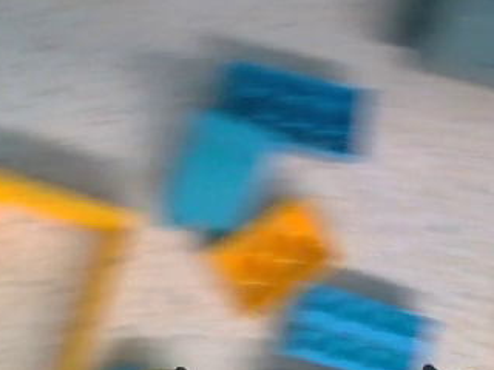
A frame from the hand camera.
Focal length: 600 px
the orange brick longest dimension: 0.05 m
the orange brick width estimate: 0.03 m
